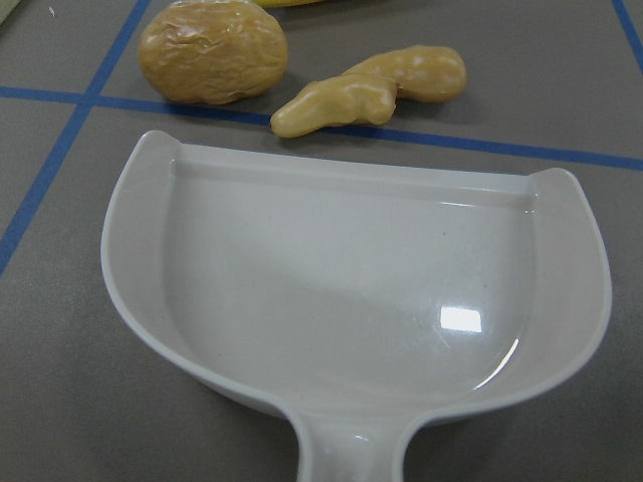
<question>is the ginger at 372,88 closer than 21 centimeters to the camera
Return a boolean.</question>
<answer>False</answer>
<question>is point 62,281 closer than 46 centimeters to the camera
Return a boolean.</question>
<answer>True</answer>
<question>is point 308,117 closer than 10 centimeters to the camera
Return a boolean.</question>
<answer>False</answer>
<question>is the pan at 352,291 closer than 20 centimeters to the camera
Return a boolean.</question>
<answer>False</answer>
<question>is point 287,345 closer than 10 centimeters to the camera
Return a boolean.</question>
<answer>False</answer>
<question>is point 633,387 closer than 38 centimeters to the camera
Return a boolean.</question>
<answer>True</answer>
